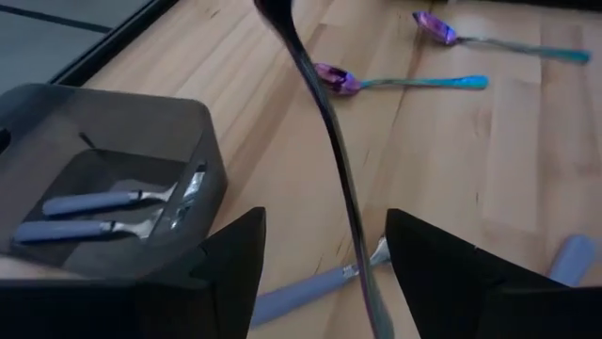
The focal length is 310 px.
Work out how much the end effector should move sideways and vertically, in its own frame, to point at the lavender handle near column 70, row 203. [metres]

left: 0.224 / down: 0.066

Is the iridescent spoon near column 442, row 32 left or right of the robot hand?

right

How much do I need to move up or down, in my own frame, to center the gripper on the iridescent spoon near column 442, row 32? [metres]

up: 0.091

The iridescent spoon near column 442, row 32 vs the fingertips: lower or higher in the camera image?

higher

